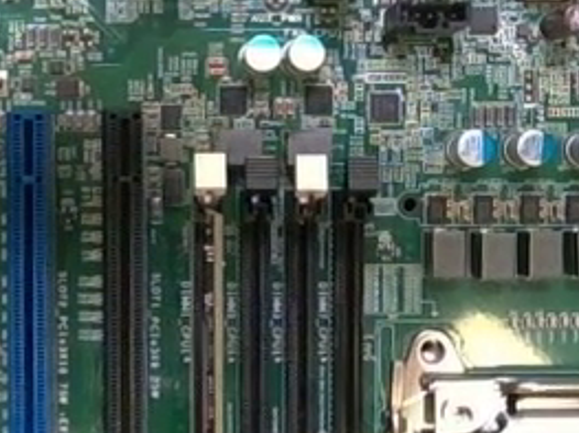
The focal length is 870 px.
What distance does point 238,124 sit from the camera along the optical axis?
0.193m

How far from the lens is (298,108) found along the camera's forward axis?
0.195 m

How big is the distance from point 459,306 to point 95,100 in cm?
9.3

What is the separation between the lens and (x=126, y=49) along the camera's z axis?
0.622 ft

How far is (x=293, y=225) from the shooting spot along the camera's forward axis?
0.634 feet

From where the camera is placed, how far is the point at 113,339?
18.7 cm

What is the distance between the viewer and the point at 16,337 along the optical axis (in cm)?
18.1

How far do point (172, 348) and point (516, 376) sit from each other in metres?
0.076

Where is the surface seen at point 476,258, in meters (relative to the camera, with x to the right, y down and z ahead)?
(0.040, 0.009, 0.197)

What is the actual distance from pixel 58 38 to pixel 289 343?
8.5 centimetres

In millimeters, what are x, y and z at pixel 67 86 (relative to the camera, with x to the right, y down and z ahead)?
(-49, -29, 187)

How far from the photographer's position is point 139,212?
0.187 metres

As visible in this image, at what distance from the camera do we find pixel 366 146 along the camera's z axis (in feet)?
0.647

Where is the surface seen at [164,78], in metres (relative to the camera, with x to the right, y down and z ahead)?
(-0.028, -0.031, 0.191)

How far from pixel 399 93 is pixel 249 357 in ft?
0.221

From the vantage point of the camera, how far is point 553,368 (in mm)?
204

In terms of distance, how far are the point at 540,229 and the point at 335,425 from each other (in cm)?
6.2

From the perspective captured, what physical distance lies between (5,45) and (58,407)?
82 mm
